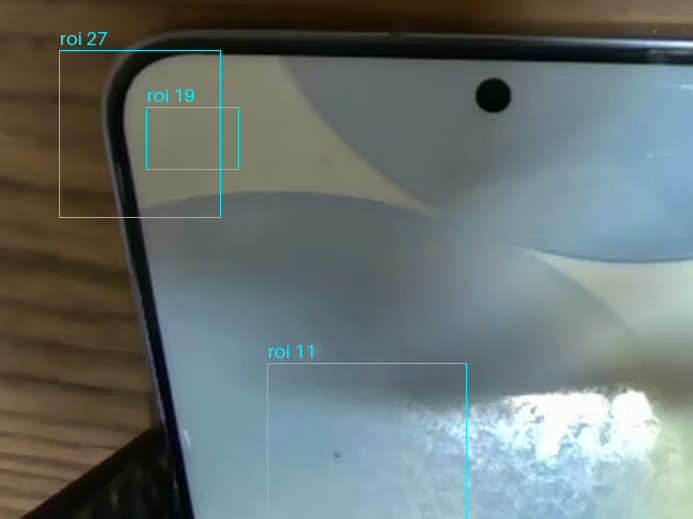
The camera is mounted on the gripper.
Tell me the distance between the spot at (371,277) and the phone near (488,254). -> 0.5 in
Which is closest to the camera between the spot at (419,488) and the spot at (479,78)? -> The spot at (479,78)
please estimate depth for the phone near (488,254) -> 3.0 in
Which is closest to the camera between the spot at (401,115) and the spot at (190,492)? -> The spot at (401,115)
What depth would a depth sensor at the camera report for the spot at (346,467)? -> 3.6 in
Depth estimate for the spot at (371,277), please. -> 3.1 in
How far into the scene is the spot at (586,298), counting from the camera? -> 3.0 in
